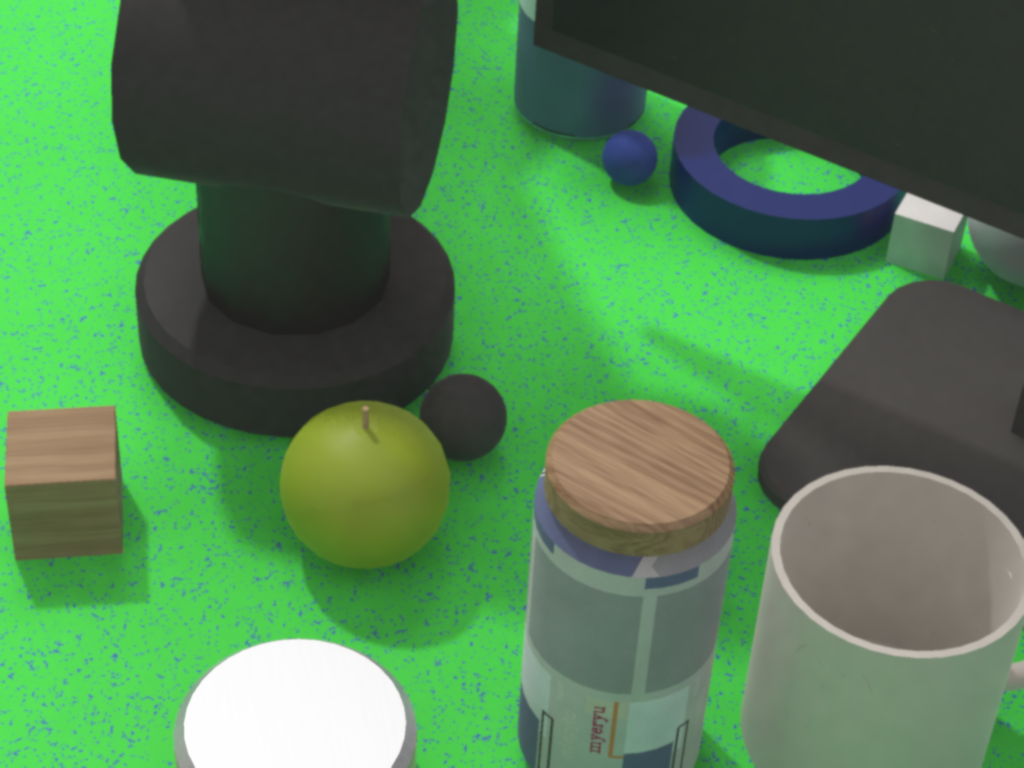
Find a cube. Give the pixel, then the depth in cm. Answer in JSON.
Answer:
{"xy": [925, 236], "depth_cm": 103.6}

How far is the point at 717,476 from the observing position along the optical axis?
734mm

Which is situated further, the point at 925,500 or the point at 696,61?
the point at 696,61

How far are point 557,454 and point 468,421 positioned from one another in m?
0.183

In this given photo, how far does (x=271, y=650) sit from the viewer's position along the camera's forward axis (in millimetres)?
816

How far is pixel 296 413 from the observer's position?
36.79 inches

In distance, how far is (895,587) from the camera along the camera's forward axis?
2.798 ft

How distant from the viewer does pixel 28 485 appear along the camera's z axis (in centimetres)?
86.3

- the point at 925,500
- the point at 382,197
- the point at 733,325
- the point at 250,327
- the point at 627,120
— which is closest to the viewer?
the point at 925,500

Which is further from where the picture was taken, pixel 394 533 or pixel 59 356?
pixel 59 356

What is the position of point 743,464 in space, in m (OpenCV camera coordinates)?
(0.097, 0.034, 0.949)

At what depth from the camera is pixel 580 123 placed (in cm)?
110.1

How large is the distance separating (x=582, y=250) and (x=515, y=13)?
0.653ft

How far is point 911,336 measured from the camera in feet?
3.280

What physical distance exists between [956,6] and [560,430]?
0.772ft

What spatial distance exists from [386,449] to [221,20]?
173mm

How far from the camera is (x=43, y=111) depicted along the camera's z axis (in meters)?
1.111

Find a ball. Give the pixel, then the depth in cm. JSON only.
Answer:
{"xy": [464, 416], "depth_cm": 91.8}

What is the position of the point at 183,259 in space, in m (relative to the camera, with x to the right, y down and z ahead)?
(-0.142, -0.054, 0.977)
